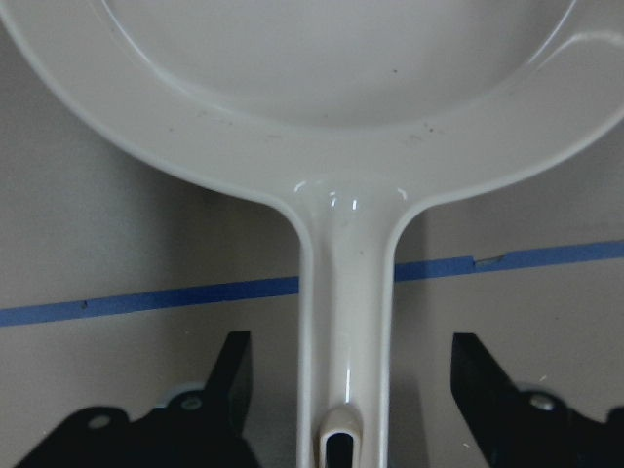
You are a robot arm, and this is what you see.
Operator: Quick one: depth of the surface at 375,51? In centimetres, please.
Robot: 18
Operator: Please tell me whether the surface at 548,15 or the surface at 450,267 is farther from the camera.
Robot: surface at 450,267
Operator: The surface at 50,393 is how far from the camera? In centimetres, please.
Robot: 25
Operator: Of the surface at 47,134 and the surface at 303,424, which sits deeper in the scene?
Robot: surface at 47,134
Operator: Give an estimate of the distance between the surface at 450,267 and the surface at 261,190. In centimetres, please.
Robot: 12
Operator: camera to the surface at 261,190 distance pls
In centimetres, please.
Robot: 15
